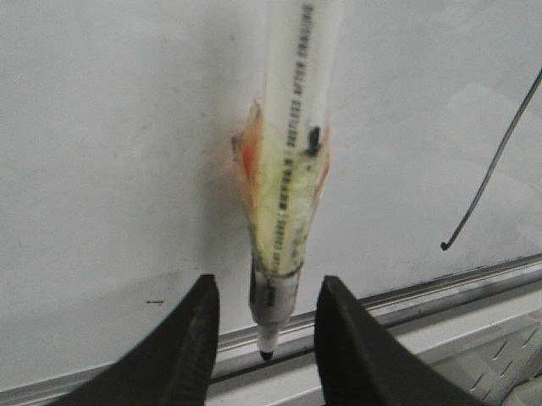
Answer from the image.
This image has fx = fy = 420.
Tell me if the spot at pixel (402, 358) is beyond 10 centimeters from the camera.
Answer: nope
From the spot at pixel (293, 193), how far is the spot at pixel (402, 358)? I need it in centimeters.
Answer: 3.6 centimeters
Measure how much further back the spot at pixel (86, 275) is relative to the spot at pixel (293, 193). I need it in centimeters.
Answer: 2.1 centimeters
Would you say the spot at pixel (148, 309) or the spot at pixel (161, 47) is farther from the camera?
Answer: the spot at pixel (148, 309)
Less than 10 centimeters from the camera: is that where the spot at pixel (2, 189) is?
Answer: yep
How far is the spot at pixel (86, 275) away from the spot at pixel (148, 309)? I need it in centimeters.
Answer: 2.2 centimeters
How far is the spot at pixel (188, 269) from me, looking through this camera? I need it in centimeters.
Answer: 11.4 centimeters
